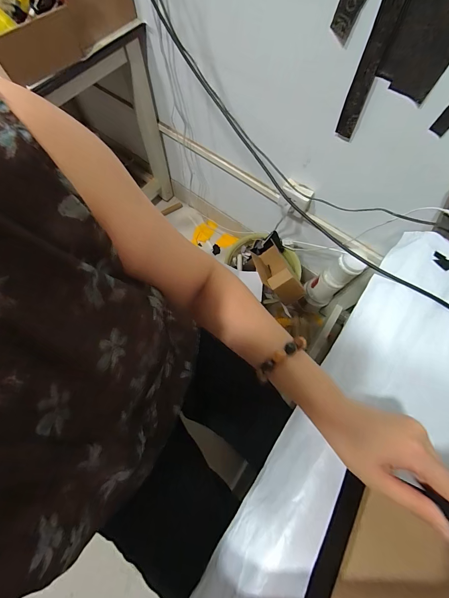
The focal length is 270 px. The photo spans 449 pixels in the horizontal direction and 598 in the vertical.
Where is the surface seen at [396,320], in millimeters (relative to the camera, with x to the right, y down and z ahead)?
(268, 26, 438)

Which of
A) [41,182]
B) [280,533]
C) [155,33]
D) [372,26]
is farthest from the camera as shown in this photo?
[155,33]

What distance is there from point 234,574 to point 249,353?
25.5 centimetres

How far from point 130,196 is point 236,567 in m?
0.440

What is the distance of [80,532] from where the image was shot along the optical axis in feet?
0.850

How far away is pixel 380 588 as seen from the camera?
0.334 metres

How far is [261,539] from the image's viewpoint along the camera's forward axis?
36.2cm

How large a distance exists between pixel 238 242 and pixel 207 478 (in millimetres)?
719

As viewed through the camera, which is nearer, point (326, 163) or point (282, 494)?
point (282, 494)

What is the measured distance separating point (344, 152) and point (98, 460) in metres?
0.725

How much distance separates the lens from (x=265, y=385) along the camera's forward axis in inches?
24.41

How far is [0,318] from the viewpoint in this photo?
0.157m

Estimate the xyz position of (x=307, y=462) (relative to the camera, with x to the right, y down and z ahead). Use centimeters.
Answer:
(10.8, 20.8, 38.9)

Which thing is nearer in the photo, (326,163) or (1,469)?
(1,469)

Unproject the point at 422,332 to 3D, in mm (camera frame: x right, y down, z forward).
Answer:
(300, 44, 428)

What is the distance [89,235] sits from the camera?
0.624ft

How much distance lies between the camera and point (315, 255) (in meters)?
1.024

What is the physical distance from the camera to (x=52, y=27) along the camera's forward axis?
19.92 inches

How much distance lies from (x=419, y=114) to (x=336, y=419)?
0.537m

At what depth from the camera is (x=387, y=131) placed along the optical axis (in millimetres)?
513

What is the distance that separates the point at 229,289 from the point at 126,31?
791 millimetres

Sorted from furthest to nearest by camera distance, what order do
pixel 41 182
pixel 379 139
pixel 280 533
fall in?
pixel 379 139 > pixel 280 533 > pixel 41 182
